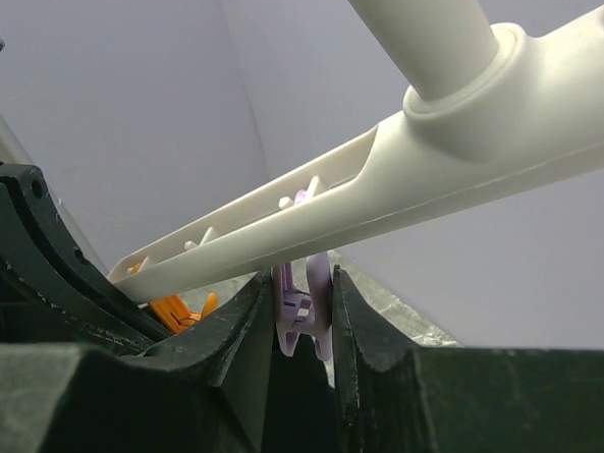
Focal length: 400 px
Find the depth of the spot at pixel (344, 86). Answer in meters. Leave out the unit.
0.510
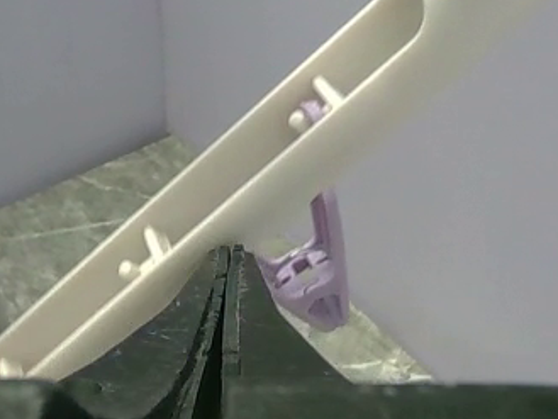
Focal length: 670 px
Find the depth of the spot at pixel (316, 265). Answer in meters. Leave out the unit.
0.175
